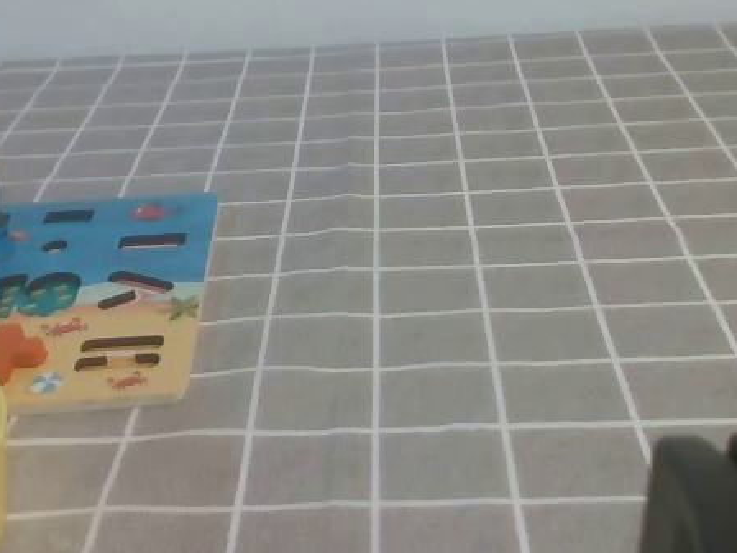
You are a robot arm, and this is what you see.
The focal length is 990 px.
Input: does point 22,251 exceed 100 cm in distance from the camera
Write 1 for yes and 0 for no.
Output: 0
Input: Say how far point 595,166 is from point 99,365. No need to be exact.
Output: 29 cm
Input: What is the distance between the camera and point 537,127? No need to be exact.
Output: 59 cm
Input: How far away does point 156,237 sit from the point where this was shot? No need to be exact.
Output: 49 cm
